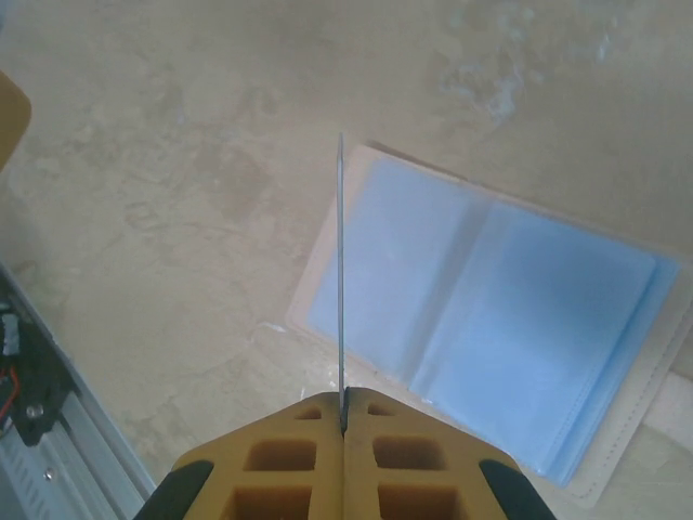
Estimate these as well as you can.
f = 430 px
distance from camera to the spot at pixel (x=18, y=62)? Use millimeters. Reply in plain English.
The spot at pixel (x=18, y=62) sits about 435 millimetres away.
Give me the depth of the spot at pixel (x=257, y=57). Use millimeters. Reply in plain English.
The camera is 275 millimetres from the spot at pixel (x=257, y=57).
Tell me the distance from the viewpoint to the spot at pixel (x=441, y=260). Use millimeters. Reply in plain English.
I'd estimate 200 millimetres.
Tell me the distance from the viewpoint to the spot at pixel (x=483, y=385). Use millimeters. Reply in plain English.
186 millimetres from the camera.
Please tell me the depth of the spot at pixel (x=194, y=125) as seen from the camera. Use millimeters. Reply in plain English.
298 millimetres.
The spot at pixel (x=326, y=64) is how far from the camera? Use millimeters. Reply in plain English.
Somewhere near 248 millimetres.
